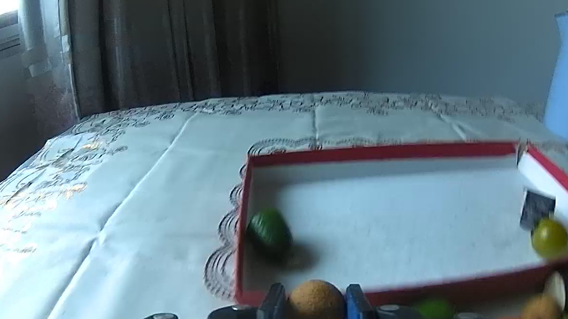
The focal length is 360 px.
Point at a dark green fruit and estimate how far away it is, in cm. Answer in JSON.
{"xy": [270, 232], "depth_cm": 24.8}
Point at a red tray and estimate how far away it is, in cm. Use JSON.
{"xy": [423, 292], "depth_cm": 19.4}
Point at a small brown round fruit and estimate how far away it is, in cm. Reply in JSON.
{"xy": [316, 309], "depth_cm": 12.9}
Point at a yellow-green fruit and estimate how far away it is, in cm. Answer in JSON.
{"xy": [549, 238], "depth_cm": 23.4}
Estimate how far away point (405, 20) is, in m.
1.070
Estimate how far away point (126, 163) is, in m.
0.414
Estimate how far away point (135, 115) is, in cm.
58.3
